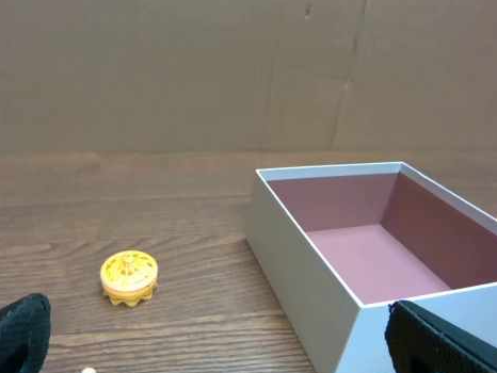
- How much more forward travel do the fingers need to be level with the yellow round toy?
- About 7.2 in.
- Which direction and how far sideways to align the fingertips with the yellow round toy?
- Left 3.2 in.
